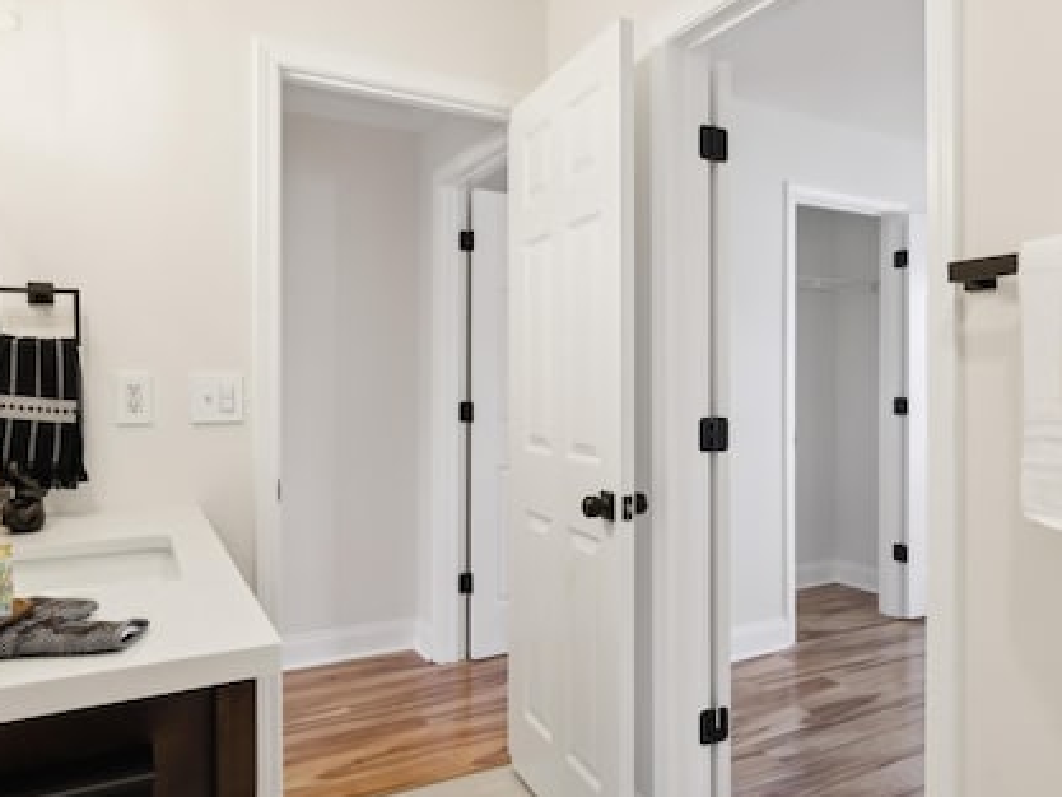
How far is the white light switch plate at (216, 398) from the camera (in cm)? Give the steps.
Edge pixels: (188, 398), (244, 398)
True span ≈ 14.7 cm
Span in pixels = 244 − 188 = 56 px
Focal length ≈ 790 px
Depth = focal length × true span / span in pixels = 790 × 14.7 / 56 = 207.4 cm
